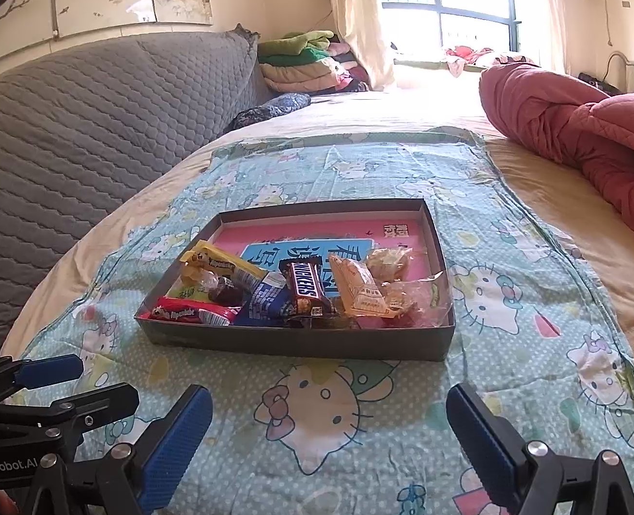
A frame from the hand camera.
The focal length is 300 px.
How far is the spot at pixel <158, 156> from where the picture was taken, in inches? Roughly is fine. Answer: Somewhere near 34 in.
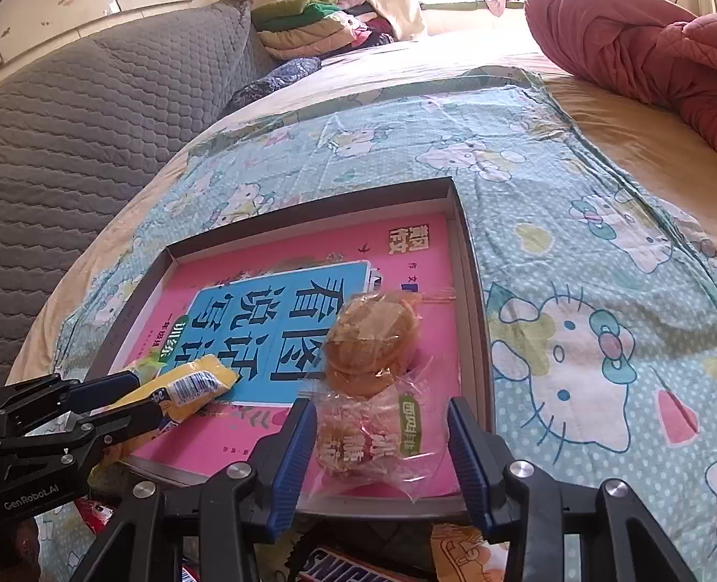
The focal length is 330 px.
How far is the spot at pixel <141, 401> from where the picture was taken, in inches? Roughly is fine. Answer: Somewhere near 6 in.
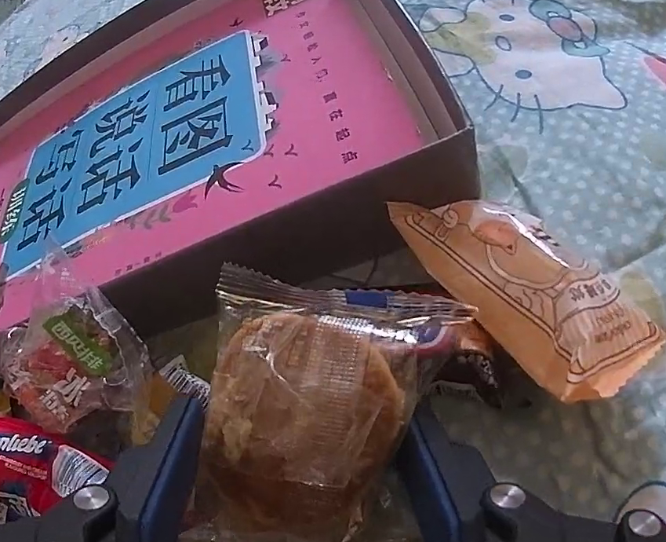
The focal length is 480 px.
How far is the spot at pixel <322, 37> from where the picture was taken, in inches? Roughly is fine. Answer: Somewhere near 9 in.
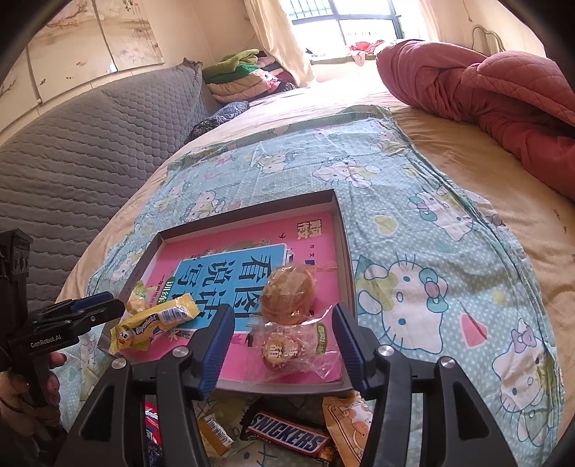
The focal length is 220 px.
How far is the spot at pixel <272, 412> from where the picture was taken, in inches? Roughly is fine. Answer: Somewhere near 5 in.
